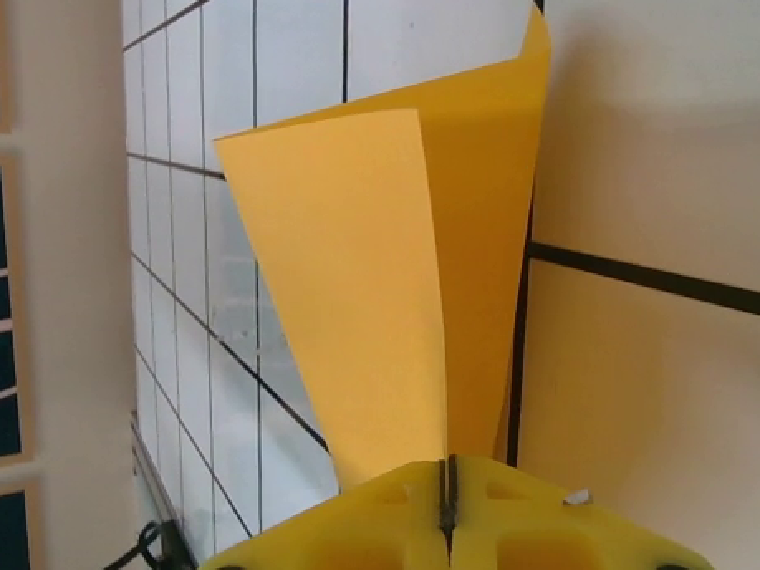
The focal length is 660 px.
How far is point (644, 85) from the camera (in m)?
0.12
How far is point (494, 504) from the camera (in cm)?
7.6
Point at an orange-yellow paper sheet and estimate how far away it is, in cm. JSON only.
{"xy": [381, 202], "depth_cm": 12.7}
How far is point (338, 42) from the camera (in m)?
0.23
